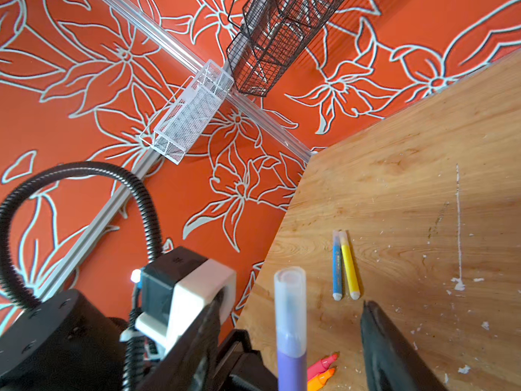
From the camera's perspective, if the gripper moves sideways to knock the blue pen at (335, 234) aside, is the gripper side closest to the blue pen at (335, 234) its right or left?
Right
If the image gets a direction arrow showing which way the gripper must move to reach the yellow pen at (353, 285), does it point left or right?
Right
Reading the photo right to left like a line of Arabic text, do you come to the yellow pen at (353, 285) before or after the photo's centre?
Before
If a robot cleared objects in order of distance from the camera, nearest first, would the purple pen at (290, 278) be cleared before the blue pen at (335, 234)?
Yes
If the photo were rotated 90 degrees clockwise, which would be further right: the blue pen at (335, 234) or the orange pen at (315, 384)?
The blue pen
